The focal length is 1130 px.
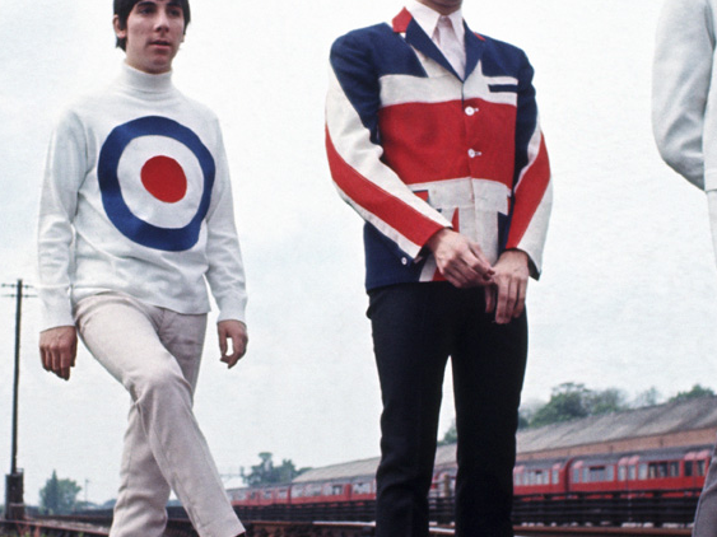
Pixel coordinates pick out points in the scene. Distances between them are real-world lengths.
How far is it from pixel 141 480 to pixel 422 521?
823 millimetres

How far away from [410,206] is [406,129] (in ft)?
1.07

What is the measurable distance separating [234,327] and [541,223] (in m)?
0.94

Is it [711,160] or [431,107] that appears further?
[431,107]

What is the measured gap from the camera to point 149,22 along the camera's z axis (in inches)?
130

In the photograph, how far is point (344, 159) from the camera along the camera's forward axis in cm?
298

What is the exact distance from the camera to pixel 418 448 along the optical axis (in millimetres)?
2871

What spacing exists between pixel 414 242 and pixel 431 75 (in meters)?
0.54

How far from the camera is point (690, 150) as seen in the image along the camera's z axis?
8.59 ft

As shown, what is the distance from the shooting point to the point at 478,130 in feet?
9.83

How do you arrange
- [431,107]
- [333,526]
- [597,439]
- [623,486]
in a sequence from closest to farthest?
1. [431,107]
2. [333,526]
3. [623,486]
4. [597,439]

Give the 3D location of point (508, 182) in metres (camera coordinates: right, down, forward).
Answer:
(0.40, -0.23, 3.04)

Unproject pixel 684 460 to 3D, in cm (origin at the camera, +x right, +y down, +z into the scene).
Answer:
(745, 440, 2666)

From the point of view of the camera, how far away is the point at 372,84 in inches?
120

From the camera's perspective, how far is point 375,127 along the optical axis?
305 cm

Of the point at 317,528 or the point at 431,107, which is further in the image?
the point at 317,528

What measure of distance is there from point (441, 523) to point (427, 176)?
53.8 feet

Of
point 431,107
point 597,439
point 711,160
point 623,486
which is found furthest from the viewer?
point 597,439

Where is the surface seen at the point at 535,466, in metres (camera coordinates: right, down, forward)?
(5.25, 5.92, 34.36)

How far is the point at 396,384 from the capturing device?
2876 millimetres

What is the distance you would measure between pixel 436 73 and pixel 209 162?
74 centimetres

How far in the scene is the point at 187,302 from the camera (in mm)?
3152

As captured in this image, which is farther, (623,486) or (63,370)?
(623,486)
